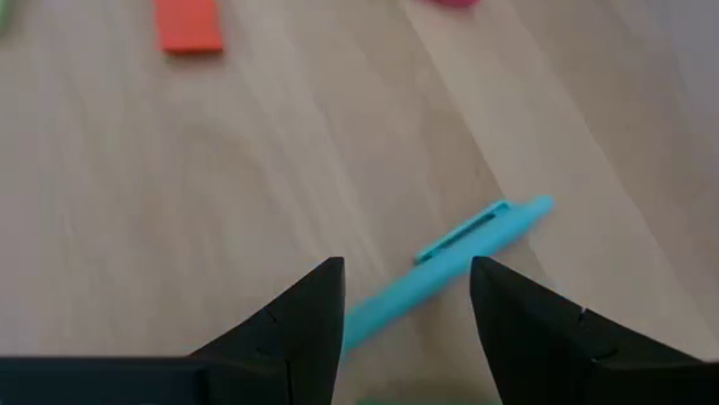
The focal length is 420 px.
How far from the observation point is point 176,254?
4.81 inches

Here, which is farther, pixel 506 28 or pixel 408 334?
pixel 506 28

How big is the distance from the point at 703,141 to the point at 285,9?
0.574 feet

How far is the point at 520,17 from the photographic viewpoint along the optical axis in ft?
0.560

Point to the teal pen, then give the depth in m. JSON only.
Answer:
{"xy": [448, 270], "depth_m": 0.128}

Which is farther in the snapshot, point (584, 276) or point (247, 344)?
point (584, 276)

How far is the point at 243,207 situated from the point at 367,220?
0.039 m

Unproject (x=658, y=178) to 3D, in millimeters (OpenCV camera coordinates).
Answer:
(115, -9, 155)

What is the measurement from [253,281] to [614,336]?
0.093m

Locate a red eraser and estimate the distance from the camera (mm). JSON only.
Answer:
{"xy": [188, 12], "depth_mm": 142}

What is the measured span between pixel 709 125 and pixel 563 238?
0.297 ft

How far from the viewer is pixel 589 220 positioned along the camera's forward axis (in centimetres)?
14.5

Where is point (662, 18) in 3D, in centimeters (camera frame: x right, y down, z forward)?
(13.8, -8.4, 18.3)

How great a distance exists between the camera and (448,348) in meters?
0.125

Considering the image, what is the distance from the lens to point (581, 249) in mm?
141

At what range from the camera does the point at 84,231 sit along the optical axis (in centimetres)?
12.0

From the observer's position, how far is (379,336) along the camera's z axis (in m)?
0.123

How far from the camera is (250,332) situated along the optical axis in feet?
0.215

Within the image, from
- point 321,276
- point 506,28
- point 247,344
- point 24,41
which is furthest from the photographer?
point 506,28
